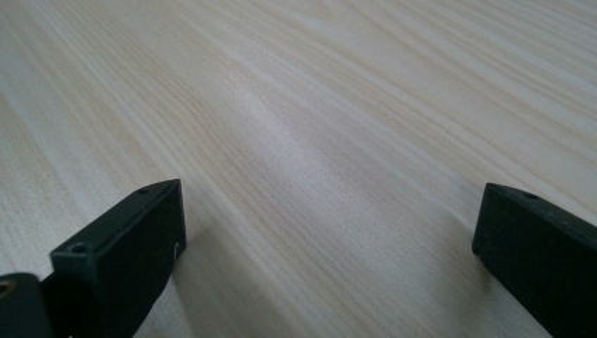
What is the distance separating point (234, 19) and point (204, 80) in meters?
0.041

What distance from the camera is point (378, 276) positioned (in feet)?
0.303

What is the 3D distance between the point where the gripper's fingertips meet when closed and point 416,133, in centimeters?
4.2

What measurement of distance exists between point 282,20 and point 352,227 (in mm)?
105

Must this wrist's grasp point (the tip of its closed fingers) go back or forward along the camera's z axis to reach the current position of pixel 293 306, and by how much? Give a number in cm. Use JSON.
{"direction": "back", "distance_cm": 2.4}

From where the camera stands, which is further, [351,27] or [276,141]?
[351,27]

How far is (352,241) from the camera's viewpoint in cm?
9.7

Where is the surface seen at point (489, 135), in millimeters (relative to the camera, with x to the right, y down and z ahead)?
(73, -13, 116)

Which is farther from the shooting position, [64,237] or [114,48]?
[114,48]

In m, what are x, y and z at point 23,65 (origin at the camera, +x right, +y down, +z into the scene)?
(-0.121, -0.046, 0.135)

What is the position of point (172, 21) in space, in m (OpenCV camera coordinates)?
(-0.061, -0.071, 0.147)

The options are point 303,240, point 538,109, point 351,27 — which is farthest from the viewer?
point 351,27

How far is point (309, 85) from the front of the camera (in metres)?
0.128

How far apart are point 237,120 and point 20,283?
85 millimetres

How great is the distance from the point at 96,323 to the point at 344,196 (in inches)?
2.94

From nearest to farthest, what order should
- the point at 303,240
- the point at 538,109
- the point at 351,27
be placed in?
the point at 303,240, the point at 538,109, the point at 351,27

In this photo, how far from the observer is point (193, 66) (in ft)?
0.435

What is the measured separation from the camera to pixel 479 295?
90 mm

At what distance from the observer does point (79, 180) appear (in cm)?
10.8

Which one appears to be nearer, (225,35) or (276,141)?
(276,141)

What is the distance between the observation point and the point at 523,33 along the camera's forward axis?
0.466 ft

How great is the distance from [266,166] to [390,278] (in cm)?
5.4

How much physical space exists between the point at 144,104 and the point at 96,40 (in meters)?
0.050

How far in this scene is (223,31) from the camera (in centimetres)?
14.3

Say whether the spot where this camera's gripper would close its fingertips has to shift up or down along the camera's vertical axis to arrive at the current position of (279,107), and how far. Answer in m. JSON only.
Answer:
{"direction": "up", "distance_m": 0.031}

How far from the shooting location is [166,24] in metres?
0.146

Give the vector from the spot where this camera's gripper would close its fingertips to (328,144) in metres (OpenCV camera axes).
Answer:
(0.003, -0.016, 0.002)
